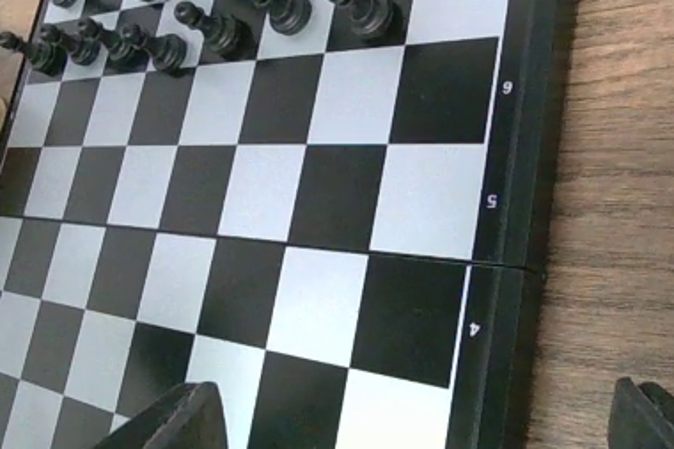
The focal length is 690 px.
gripper-frame offset to the black pawn at (x=291, y=7) in centimetres? No need to be exact. Count right and up and forward as positive.
[-4, +2, +16]
Would the hand remain short of the board at (x=298, y=220) following a 8.1 cm forward move along its axis? (Y/N)
Y
Left or right of the gripper: the board at (x=298, y=220)?
left
